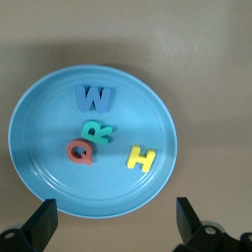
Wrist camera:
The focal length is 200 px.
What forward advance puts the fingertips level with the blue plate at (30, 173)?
That'd be 90mm.
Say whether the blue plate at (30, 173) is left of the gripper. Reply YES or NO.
YES
